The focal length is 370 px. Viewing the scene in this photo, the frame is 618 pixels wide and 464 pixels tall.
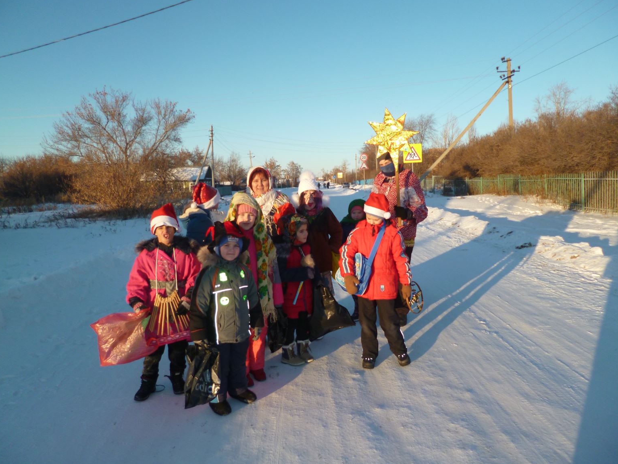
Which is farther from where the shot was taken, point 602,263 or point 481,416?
point 602,263

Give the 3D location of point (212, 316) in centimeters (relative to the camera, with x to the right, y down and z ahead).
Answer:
(-81, 71, 312)

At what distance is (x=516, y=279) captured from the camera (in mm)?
6356

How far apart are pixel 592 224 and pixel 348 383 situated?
1247 cm

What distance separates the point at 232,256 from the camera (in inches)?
124

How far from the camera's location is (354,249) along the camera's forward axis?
12.3 ft

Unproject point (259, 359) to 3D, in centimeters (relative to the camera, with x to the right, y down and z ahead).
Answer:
(-49, 125, 365)

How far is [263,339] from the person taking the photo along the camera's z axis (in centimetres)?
371

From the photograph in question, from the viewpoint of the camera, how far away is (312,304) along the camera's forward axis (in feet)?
13.2

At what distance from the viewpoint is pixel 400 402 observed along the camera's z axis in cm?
310

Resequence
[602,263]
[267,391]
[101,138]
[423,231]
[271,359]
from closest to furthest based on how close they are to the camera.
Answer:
1. [267,391]
2. [271,359]
3. [602,263]
4. [423,231]
5. [101,138]

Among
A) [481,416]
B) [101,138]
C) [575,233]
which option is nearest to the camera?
[481,416]

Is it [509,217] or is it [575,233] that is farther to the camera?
[509,217]

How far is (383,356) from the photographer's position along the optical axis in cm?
399

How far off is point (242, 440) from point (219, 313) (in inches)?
38.2

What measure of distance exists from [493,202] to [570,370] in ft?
62.0

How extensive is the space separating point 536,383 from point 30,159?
3797 centimetres

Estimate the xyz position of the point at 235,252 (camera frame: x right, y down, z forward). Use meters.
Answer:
(-0.63, 0.17, 3.15)

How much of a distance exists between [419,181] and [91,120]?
23.2 m

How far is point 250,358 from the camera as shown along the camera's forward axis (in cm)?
365

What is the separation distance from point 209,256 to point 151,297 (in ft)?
2.44

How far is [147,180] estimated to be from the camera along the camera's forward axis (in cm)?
1862

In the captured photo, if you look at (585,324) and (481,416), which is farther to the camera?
(585,324)
